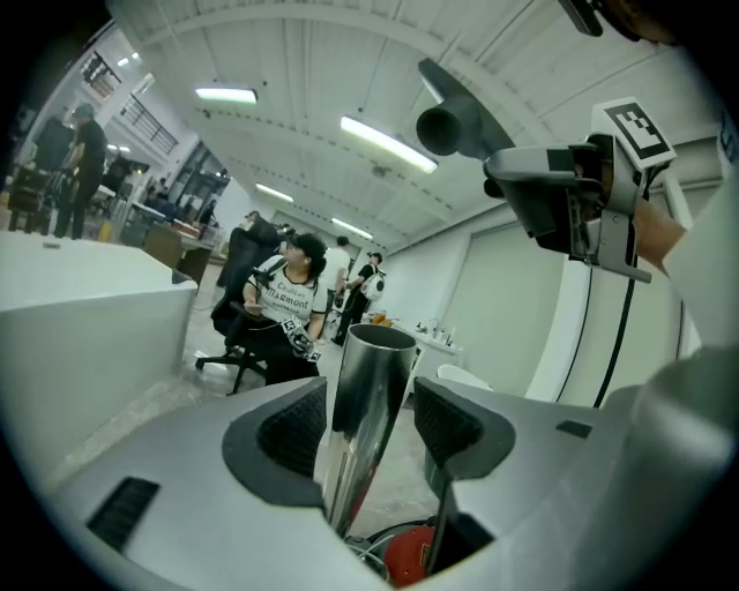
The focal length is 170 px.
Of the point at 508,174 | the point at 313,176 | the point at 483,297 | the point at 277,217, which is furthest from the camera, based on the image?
the point at 277,217

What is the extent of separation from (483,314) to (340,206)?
4.271 meters

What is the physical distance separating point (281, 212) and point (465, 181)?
518.4 centimetres

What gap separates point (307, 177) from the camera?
11.314ft

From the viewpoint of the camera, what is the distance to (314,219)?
16.088 feet

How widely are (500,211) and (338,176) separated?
9.628 feet

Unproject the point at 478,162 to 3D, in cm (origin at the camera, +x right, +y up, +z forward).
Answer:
(125.8, 154.8, 159.5)

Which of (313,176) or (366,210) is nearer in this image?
(313,176)

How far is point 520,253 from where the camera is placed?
167.2 cm

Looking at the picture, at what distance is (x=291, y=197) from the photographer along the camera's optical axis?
13.790 ft

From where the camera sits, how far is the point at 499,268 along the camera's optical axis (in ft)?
6.272

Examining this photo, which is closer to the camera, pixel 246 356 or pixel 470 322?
pixel 246 356

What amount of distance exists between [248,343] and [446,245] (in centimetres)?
321.6

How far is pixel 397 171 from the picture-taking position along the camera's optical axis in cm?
240.1

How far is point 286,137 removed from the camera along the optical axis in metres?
2.233

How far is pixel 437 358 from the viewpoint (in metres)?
1.707

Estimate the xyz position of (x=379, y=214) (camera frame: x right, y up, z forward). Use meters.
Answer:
(0.169, 1.929, 4.075)

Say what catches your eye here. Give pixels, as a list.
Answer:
- wand (370, 375)
